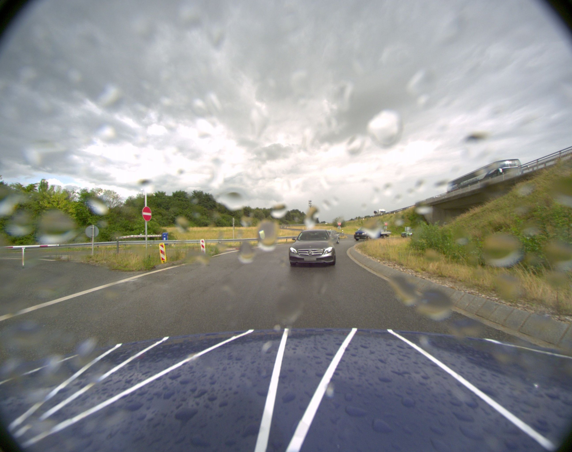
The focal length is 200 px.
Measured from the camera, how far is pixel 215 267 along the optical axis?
9050 mm

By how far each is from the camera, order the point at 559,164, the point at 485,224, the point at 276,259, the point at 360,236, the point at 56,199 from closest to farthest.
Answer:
the point at 276,259, the point at 485,224, the point at 559,164, the point at 360,236, the point at 56,199

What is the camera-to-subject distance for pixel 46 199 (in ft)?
81.7

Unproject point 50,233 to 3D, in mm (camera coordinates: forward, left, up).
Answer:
(23927, 28167, -669)

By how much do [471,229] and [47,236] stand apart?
136 feet

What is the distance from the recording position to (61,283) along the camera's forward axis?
6.63 metres

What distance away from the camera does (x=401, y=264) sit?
745 cm

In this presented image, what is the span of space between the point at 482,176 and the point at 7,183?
71.0 meters

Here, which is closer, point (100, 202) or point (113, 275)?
point (113, 275)

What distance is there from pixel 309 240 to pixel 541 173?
19.6 meters

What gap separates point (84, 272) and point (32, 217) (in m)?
27.9

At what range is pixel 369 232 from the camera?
80.8 feet

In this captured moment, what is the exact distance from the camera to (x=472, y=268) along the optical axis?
23.4 ft

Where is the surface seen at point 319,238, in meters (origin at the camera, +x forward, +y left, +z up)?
(11.40, -1.82, -0.55)

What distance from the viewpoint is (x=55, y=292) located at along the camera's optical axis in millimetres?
5630

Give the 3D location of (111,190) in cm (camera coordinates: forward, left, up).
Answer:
(3065, 2686, 580)

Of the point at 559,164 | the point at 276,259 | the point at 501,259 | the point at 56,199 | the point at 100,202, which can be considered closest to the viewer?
the point at 501,259

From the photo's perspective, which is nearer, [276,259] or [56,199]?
[276,259]

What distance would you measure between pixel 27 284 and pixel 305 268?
30.3ft

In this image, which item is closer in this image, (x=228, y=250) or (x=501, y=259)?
(x=501, y=259)

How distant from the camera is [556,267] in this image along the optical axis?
5.15 m

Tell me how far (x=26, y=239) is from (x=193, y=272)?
2986 centimetres

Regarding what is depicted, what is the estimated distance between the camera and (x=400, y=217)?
158ft
